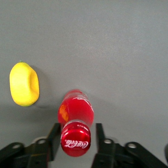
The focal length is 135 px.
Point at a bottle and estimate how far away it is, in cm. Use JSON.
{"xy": [76, 111], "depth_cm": 14.6}
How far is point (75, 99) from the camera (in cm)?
17.6
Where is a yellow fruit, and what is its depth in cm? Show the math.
Position in the image: (24, 84)
Opposite edges: (22, 62), (26, 106)
Size in pixels = √((26 - 22)² + (106 - 62)²) = 44 px
Actual size ≈ 8.1 cm
Depth = focal length · actual size / size in pixels = 135 · 8.1 / 44 = 24.9 cm
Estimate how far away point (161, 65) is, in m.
0.30
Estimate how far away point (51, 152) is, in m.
0.11
